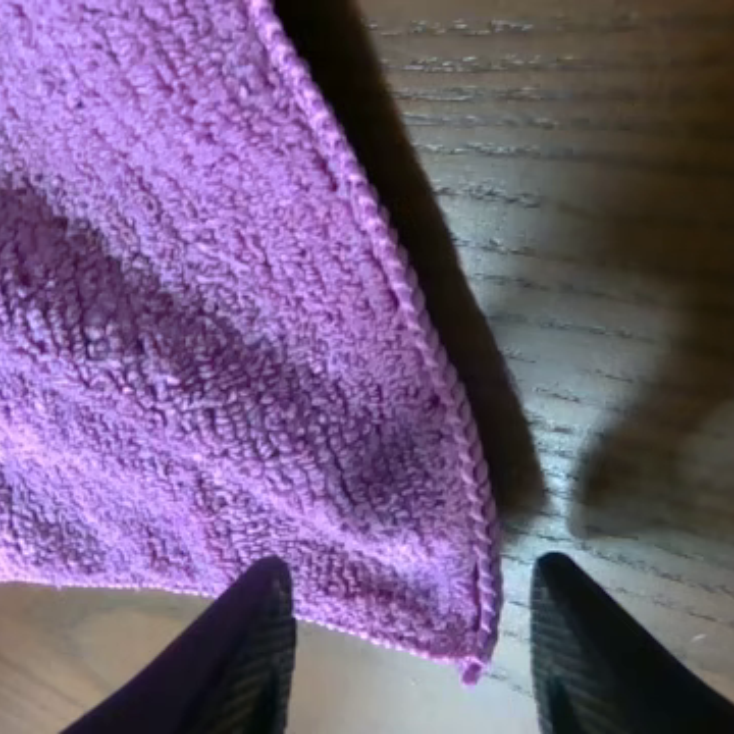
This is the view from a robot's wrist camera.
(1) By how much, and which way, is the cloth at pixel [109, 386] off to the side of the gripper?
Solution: 4.9 centimetres to the left
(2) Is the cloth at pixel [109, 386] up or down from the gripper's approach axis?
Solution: up
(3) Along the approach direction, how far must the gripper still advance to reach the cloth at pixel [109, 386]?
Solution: 2.6 centimetres
